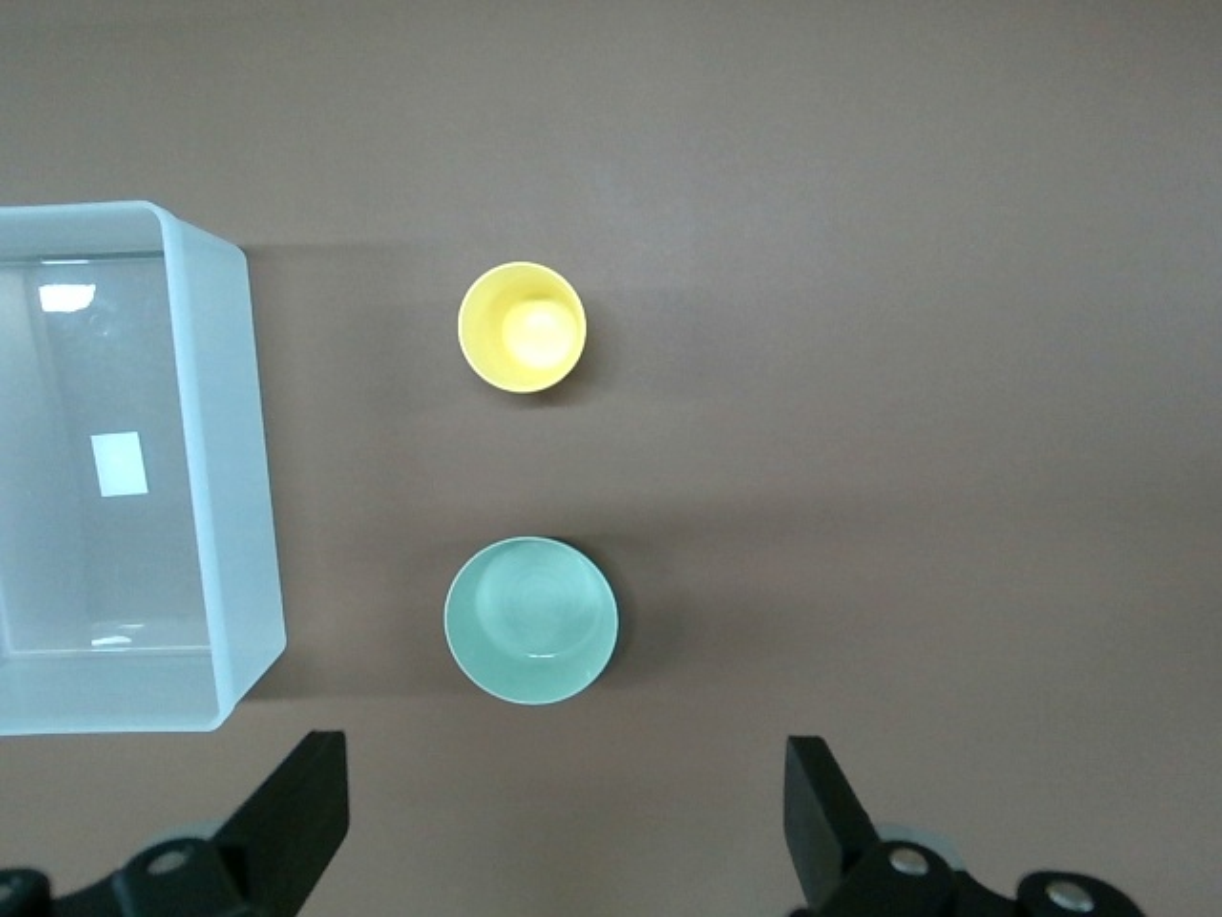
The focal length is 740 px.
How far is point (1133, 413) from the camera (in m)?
0.520
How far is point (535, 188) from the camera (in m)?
0.506
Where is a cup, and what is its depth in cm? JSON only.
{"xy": [522, 327], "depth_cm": 52.0}
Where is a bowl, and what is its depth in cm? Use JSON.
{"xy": [533, 621], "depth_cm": 56.3}
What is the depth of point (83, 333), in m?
0.530
